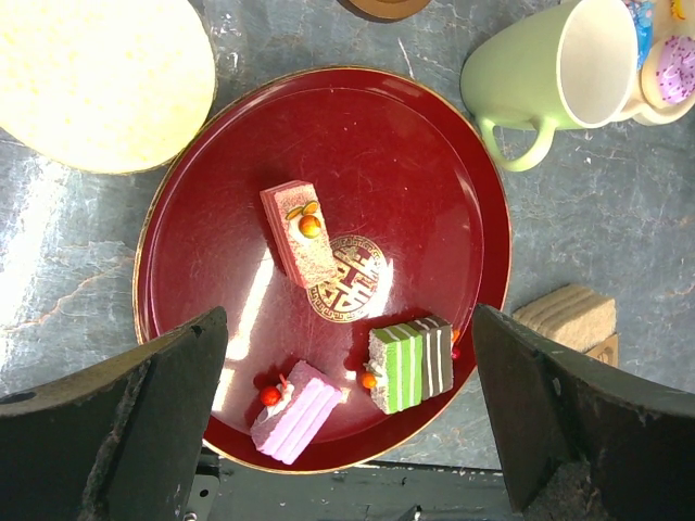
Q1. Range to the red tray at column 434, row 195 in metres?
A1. 0.355

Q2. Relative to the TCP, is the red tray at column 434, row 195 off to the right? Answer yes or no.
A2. yes

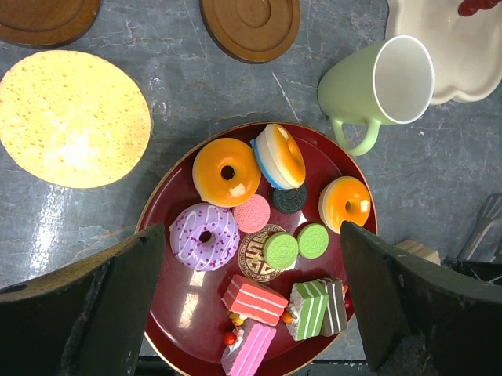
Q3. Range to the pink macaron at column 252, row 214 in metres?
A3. 0.341

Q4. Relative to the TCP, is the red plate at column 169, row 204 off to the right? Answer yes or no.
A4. no

